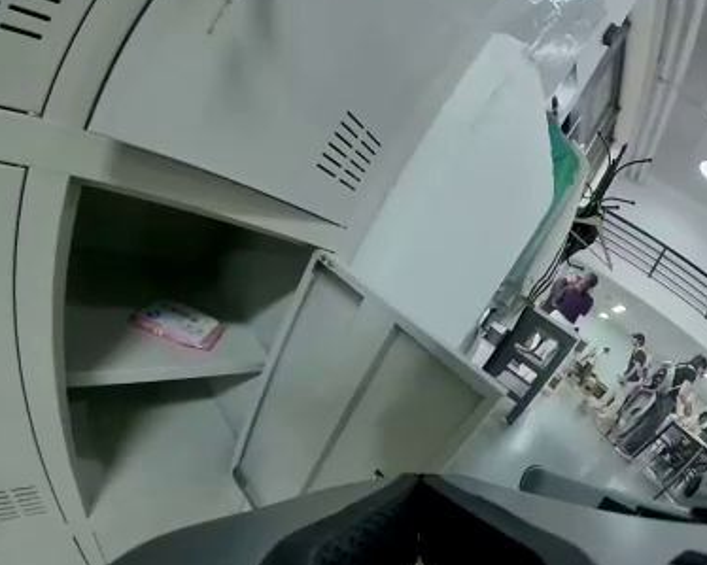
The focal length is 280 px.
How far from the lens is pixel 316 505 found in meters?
0.071

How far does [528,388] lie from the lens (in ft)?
5.601

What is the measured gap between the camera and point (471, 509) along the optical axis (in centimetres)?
6.1

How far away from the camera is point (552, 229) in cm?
86.8

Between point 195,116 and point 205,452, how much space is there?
0.517 meters

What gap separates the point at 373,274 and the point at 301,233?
125 millimetres

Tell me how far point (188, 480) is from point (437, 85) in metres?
0.665

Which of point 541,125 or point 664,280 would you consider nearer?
point 541,125

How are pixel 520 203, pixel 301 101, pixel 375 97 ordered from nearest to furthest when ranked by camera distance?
pixel 301 101 → pixel 375 97 → pixel 520 203

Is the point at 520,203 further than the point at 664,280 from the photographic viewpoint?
No

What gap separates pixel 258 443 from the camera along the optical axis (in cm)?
38.8

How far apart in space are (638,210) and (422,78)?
5373 mm

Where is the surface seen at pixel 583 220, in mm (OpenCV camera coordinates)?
(1048, -342, 1070)

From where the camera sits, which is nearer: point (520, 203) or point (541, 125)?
point (541, 125)

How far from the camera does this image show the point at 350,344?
29.0 centimetres

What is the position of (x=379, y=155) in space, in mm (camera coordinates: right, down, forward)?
(24, -141, 311)

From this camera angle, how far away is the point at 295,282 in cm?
43.6

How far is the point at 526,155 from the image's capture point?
0.427 metres

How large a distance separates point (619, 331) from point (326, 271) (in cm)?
478.4

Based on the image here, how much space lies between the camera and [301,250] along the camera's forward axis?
43.5cm

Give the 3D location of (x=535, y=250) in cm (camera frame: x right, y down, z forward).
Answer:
(65.5, -14.0, 91.0)

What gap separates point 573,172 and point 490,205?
0.800m

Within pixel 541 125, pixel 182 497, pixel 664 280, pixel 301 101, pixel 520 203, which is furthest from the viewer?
pixel 664 280
